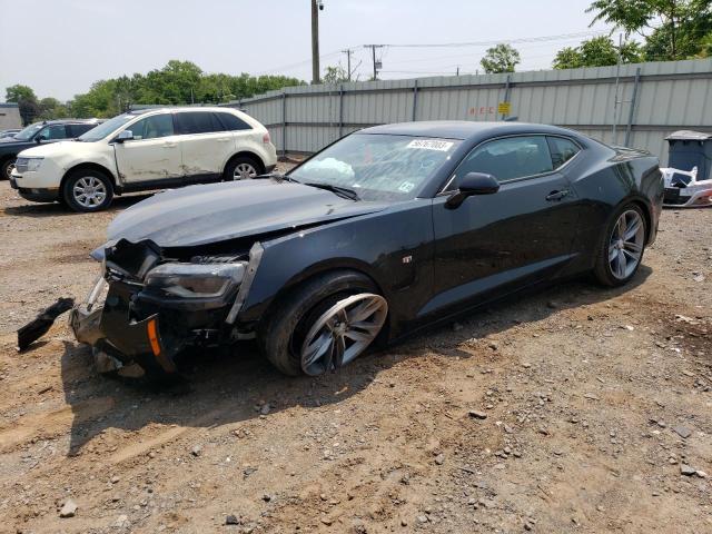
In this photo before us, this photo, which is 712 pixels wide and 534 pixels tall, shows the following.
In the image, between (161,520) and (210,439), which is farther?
(210,439)

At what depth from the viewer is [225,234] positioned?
310 centimetres

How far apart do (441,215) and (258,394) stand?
62.1 inches

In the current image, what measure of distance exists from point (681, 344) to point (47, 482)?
3898 mm

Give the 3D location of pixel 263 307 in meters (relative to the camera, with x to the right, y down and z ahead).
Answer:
(-0.48, 0.21, 2.98)

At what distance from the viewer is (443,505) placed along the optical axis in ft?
7.90

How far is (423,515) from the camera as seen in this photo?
2.35m

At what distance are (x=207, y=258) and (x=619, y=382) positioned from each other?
2.51 metres

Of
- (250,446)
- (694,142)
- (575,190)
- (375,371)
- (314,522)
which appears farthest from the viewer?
(694,142)

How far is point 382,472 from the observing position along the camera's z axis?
2.62 m

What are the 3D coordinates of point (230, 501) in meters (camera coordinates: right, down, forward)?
(-0.53, 1.00, 2.44)

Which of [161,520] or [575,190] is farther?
[575,190]

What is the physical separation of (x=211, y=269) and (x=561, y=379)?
2.16 m

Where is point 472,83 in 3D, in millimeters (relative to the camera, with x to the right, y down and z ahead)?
(2817, -4434, 13867)

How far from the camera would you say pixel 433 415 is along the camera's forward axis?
307 centimetres

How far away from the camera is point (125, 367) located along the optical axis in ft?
10.2

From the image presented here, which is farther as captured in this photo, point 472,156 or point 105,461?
point 472,156

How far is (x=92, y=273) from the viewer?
571 cm

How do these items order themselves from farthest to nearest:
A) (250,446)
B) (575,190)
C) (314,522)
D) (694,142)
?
(694,142) → (575,190) → (250,446) → (314,522)

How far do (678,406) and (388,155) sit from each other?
243cm

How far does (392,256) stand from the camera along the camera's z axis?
3.44m

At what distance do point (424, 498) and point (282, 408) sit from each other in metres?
0.99

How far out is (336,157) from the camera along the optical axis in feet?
14.8
